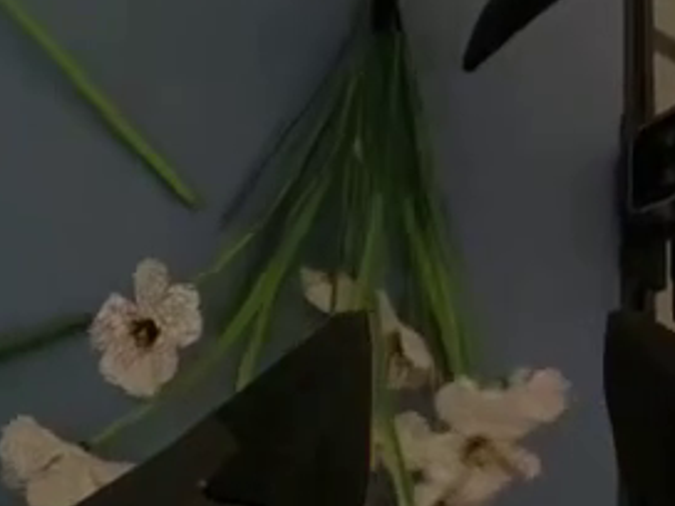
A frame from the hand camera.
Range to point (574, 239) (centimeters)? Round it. 32
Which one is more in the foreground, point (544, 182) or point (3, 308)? point (3, 308)
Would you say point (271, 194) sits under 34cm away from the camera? yes
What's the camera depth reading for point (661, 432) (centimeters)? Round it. 8
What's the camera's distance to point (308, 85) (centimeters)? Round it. 29
